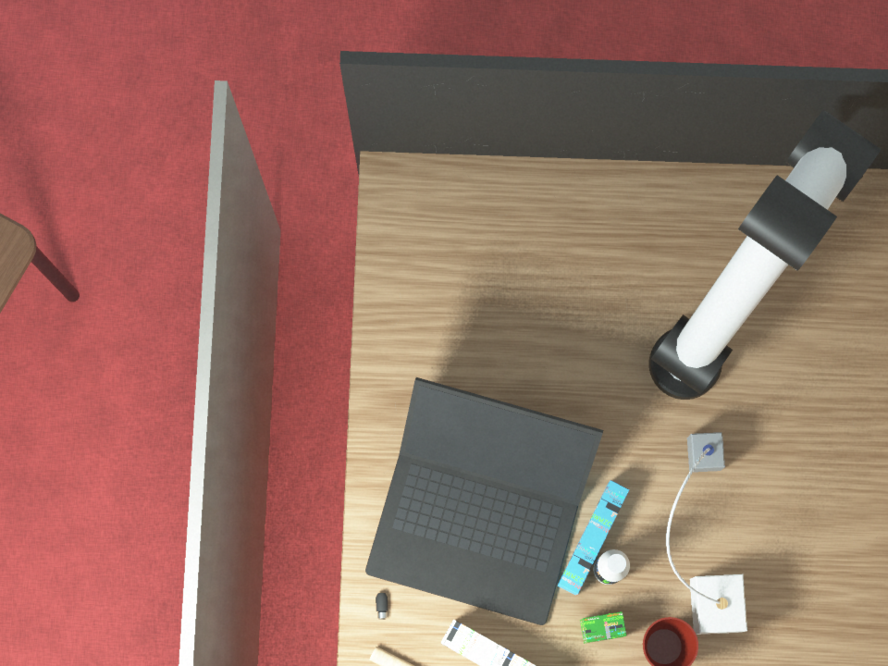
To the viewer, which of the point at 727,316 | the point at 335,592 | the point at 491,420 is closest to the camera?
the point at 727,316

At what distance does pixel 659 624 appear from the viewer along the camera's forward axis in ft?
10.104

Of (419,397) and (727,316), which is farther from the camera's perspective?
(419,397)

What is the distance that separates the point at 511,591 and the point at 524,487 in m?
0.172

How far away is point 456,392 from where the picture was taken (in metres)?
3.033

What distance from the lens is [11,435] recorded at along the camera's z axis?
388.6cm

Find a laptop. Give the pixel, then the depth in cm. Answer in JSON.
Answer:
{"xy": [482, 501], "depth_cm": 315.9}

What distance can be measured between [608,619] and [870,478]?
0.513m

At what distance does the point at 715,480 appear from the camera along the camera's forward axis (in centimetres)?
317.7

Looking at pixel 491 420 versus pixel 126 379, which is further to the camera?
pixel 126 379

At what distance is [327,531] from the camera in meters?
3.849

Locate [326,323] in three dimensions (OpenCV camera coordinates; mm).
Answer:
(-244, -20, 3929)

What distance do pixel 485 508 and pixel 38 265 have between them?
40.68 inches

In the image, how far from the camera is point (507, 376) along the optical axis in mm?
3210

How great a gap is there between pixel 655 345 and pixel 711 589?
1.373ft

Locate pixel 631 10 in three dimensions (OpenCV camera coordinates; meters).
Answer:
(0.400, -0.688, 4.055)

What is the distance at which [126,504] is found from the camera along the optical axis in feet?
12.663

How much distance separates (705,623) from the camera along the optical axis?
120.31 inches
